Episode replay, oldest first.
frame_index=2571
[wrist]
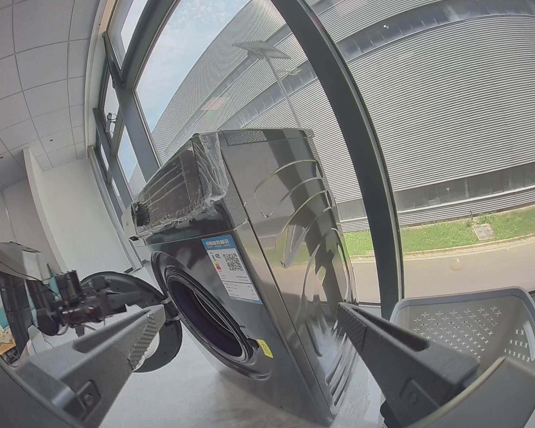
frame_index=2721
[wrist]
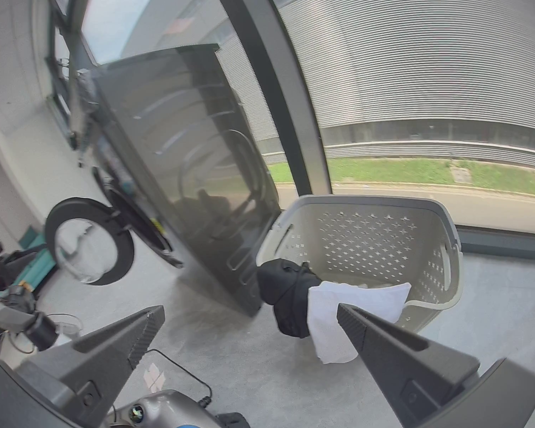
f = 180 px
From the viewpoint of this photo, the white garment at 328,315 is 29.2 cm away.
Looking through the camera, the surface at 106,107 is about 24.3 cm away.
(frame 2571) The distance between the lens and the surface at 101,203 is 342.3 cm.
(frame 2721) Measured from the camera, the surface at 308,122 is 60.9 cm away.
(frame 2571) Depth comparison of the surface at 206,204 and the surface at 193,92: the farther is the surface at 193,92.
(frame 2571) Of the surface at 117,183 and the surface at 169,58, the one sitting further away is the surface at 117,183.
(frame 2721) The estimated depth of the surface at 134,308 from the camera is 90.3 cm.
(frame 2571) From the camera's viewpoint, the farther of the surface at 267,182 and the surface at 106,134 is the surface at 106,134.
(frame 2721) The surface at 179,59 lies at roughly 35.5 cm from the camera.
